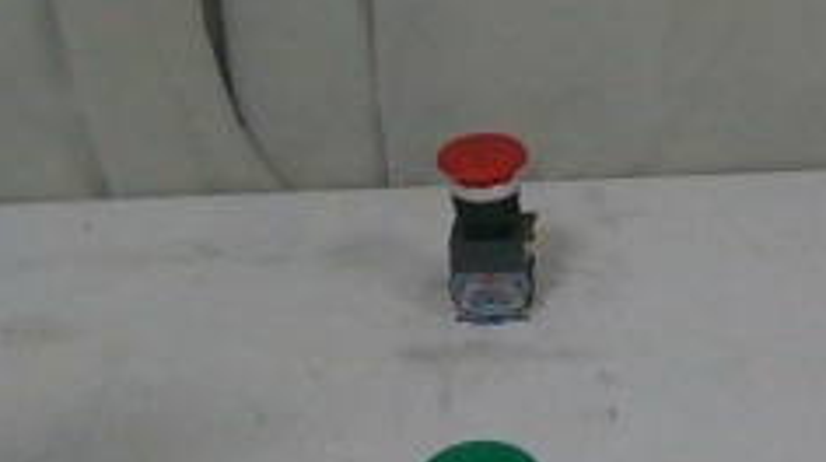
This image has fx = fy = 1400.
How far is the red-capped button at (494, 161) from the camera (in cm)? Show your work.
Physical span ≈ 3.6 cm
Endpoints: (439, 161), (526, 161)
Apparent span = 526 - 439 = 87 px
Distance from the camera = focal length × physical span / apparent span = 1400 × 3.6 / 87 = 57.9 cm
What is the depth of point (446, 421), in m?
0.547
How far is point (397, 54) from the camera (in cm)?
65.8
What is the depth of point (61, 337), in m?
0.607
